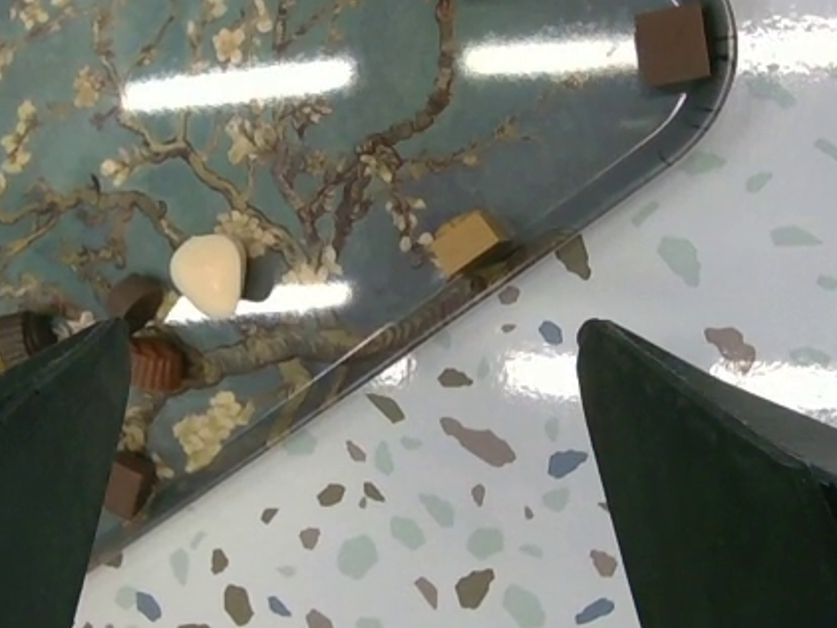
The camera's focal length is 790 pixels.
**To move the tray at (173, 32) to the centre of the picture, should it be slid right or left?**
Right

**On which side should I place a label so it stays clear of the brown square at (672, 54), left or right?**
Left

